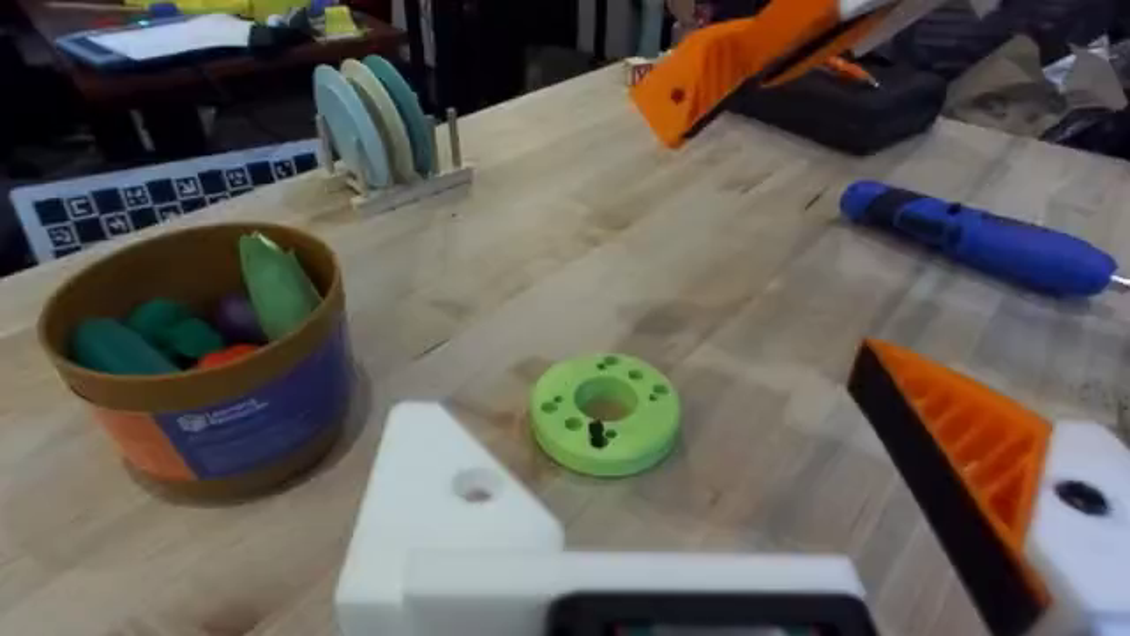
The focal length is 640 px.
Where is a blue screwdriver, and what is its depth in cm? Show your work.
Position in the image: (980, 239)
Opposite edges: (969, 267), (985, 211)
Size in pixels = √((985 - 969)² + (267 - 211)²) = 58 px
Real size ≈ 4.6 cm
Depth = focal length · real size / size in pixels = 640 · 4.6 / 58 = 50.8 cm
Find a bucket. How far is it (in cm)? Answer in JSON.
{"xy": [203, 373], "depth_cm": 28.1}
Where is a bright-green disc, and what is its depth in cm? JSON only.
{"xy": [604, 410], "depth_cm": 39.4}
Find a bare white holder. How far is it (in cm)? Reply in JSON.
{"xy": [451, 504], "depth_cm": 10.6}
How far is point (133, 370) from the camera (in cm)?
31.2
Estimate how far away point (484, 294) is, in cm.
49.9
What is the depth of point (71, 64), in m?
1.221
